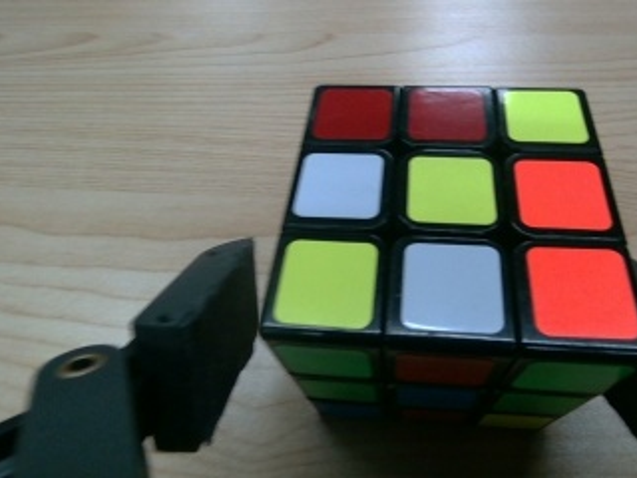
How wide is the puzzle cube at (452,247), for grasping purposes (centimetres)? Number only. 4.8
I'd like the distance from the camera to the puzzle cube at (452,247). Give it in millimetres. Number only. 60
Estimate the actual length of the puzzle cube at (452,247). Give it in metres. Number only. 0.070
